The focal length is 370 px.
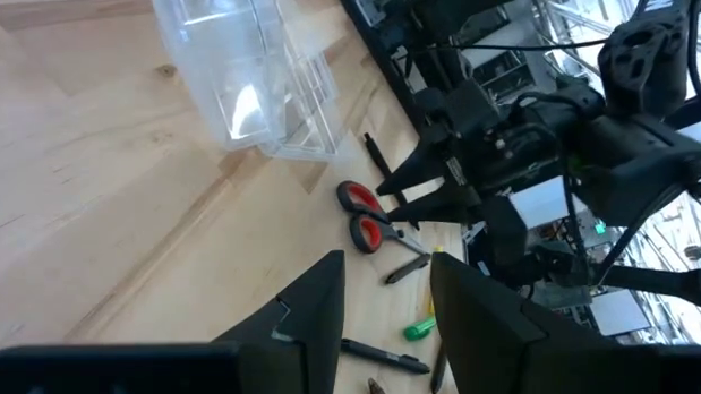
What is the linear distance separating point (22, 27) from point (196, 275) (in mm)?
134

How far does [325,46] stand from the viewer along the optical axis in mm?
448

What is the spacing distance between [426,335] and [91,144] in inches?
12.97

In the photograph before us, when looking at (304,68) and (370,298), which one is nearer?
(370,298)

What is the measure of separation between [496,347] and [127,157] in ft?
0.603

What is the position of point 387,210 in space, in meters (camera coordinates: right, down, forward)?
(0.044, 0.015, 0.432)

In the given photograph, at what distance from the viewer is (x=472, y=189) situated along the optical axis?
0.302 m

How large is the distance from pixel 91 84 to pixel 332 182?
7.76 inches

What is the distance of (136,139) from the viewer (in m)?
0.188

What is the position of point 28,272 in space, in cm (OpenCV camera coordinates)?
(-11.6, 2.7, 13.2)

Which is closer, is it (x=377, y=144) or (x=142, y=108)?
(x=142, y=108)

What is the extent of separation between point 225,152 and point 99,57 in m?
0.082

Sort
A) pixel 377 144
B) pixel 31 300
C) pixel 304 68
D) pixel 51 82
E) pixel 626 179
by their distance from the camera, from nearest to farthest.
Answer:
pixel 31 300 → pixel 51 82 → pixel 626 179 → pixel 304 68 → pixel 377 144

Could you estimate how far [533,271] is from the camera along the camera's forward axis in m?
0.831

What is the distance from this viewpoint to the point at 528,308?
0.226ft

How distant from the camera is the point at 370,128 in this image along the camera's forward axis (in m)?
0.471

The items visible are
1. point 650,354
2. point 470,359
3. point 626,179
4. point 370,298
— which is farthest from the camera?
point 370,298

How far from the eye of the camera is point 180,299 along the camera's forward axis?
17.5 centimetres

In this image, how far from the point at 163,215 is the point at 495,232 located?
0.741 feet

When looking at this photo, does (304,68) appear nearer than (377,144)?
Yes

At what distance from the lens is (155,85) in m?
0.212

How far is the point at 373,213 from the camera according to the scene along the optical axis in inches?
14.66

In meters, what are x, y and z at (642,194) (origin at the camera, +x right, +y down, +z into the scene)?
(0.205, -0.002, 0.252)
